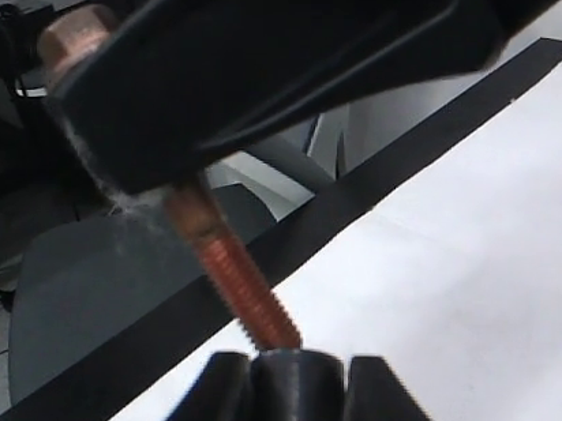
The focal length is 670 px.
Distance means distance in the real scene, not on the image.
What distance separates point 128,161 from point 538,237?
41.5 centimetres

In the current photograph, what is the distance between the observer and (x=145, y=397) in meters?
0.409

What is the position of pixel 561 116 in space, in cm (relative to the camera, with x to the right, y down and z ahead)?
(24.8, -8.3, 59.9)

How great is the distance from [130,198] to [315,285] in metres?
0.360

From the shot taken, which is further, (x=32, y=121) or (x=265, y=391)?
(x=32, y=121)

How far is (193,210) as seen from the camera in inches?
4.77

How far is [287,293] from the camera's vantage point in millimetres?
466

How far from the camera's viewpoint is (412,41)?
0.115 metres

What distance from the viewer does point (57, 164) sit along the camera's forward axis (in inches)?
72.30

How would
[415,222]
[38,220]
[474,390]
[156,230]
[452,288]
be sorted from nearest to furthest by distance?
[474,390], [452,288], [415,222], [156,230], [38,220]

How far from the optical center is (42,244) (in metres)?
1.043

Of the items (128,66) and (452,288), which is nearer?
(128,66)

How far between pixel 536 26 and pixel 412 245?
39.2cm

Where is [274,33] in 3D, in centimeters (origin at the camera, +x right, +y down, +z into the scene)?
(-0.1, -3.0, 11.5)

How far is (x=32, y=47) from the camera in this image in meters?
1.070

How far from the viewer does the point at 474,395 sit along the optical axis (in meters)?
0.374

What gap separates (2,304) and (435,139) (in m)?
1.258
